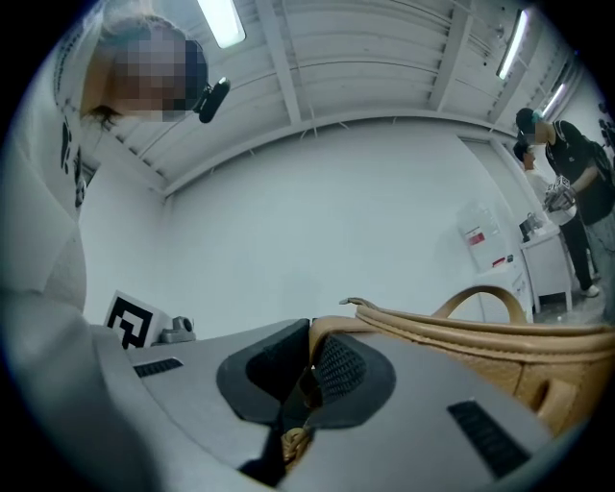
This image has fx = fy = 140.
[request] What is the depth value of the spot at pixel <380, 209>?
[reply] 39.9 inches.
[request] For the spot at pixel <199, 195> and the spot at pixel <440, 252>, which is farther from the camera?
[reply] The spot at pixel <199, 195>.
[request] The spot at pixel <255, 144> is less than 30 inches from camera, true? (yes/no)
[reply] No.
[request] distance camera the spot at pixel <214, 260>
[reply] 41.9 inches.
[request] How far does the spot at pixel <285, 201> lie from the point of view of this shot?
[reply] 44.7 inches.
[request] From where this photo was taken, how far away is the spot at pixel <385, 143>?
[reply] 48.0 inches.
